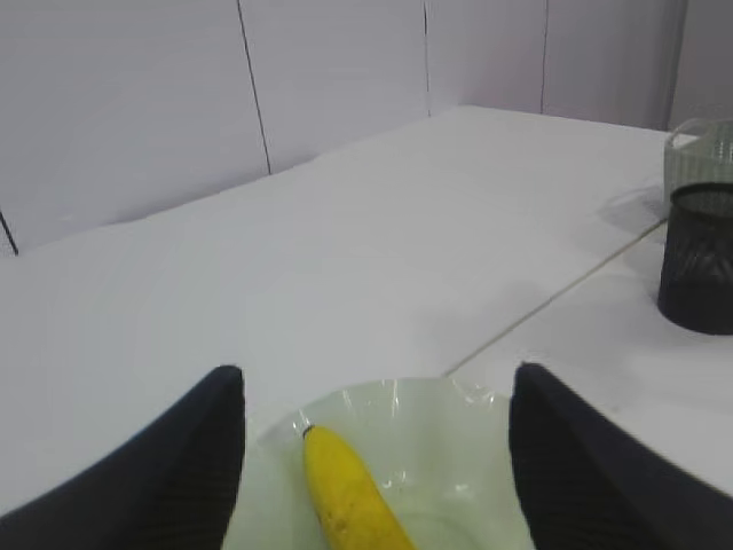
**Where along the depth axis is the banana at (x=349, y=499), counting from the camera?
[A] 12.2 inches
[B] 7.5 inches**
A

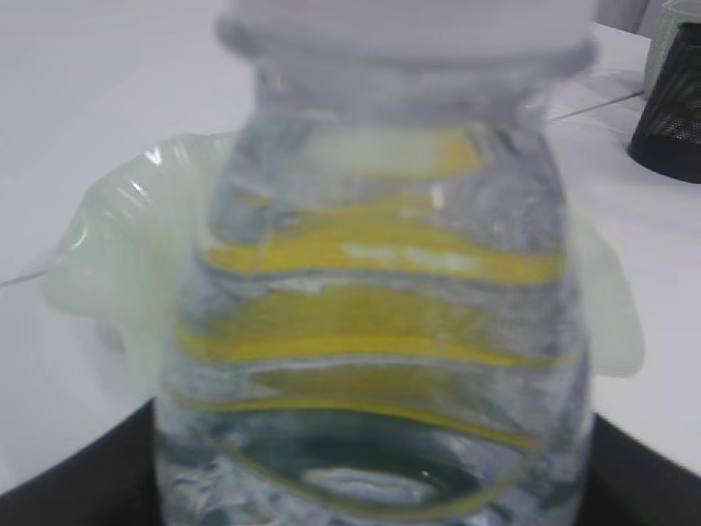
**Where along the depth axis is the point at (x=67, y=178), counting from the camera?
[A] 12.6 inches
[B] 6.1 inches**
A

